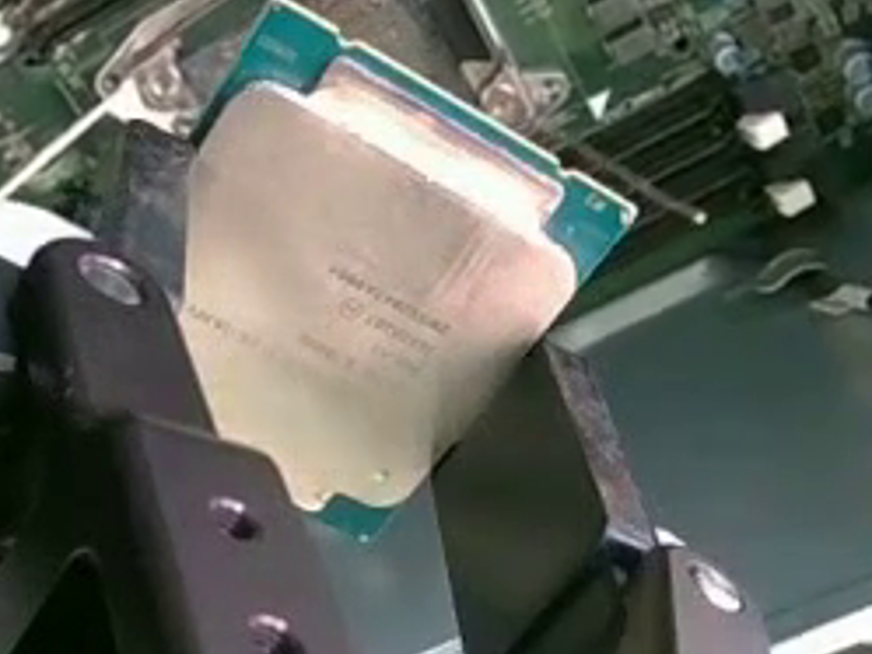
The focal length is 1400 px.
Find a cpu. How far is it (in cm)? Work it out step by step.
Location: (365, 292)
Edge pixels: (187, 181), (503, 376)
Size in the image = sqrt((503 - 187)^2 + (376 - 181)^2) = 371 px
True size: about 4.0 cm
Depth = focal length * true size / size in the image = 1400 * 4.0 / 371 = 15.1 cm
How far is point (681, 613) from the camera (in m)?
0.115
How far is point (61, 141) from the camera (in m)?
0.356
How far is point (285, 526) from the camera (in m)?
0.089
